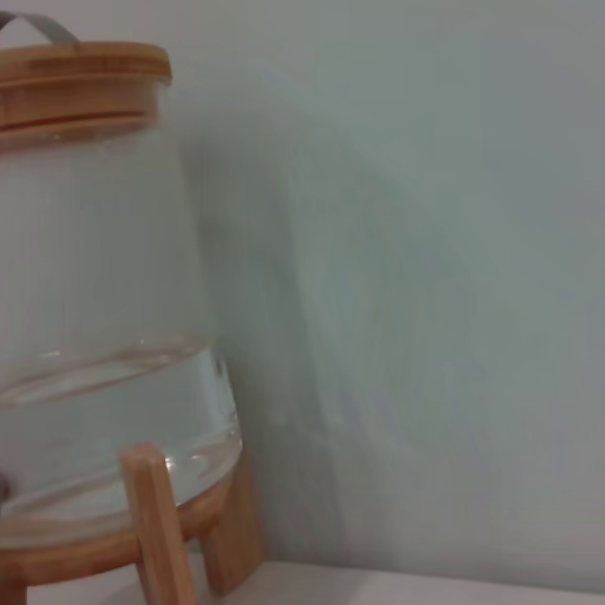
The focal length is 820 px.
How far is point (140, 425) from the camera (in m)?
0.39
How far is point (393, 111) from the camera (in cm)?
45.1
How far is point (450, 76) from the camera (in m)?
0.43
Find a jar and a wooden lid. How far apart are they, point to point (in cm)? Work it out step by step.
Jar: pixel (66, 321), depth: about 37.5 cm
Wooden lid: pixel (39, 92), depth: about 35.5 cm
Difference in the image plane: about 9.9 cm
Depth difference = 37.5 - 35.5 = 2.0 cm
Straight-line distance = sqrt(difference in the image plane^2 + depth difference^2) = sqrt(9.9^2 + 2.0^2) = 10.1 cm
